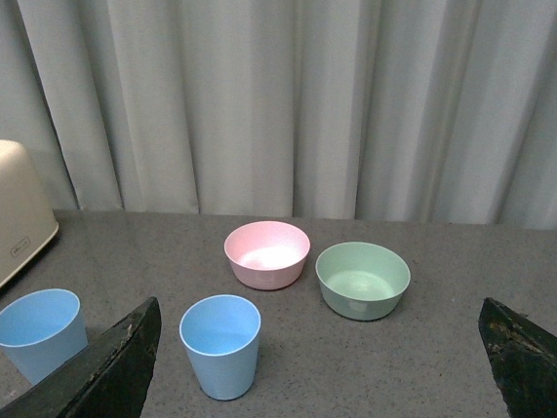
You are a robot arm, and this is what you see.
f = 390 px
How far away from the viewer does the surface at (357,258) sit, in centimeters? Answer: 54.8
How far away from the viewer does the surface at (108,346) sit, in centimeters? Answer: 7.8
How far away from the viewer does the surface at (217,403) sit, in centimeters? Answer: 38.0
